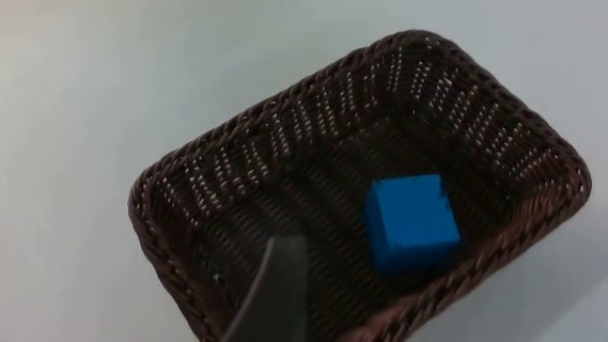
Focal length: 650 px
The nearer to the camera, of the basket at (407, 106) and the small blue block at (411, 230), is the small blue block.
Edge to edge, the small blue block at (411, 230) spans 6.4 cm.
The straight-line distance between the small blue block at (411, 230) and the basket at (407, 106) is 15.5 cm.
